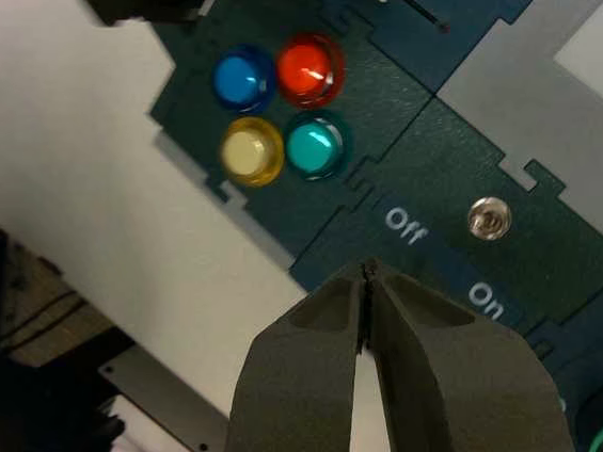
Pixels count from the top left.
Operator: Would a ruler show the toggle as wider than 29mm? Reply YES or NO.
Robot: NO
